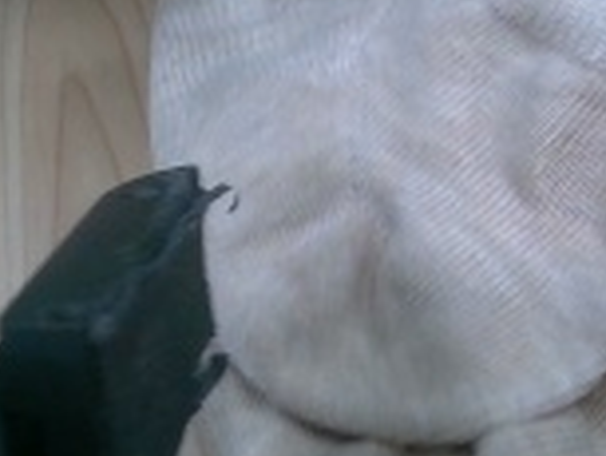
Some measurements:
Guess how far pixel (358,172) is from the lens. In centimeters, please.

9.3 cm.

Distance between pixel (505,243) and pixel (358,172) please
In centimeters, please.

1.7 cm.

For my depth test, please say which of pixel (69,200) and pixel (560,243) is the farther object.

Pixel (69,200).

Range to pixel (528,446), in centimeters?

8.8 cm.

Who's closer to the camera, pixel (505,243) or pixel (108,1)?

Pixel (505,243).

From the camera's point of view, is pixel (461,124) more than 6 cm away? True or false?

True.

